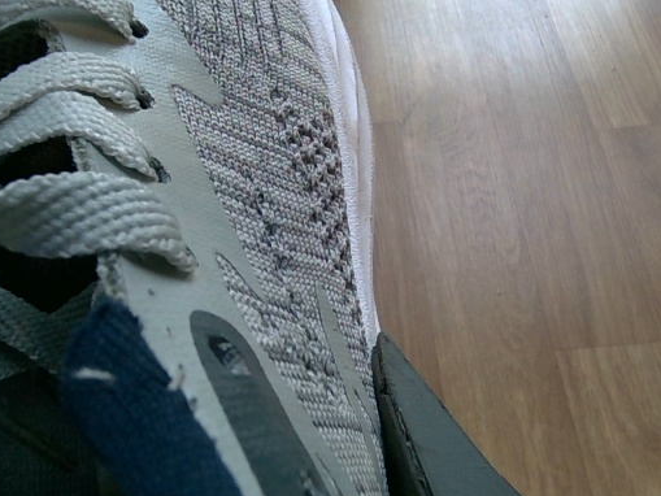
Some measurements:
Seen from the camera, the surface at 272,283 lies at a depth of 79 millimeters.
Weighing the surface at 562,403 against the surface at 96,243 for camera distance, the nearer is the surface at 96,243.
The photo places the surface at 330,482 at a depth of 64 millimeters.
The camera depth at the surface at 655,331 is 528 millimeters.
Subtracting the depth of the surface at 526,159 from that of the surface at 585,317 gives -81 millimeters.
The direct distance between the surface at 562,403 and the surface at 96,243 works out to 528 millimeters.
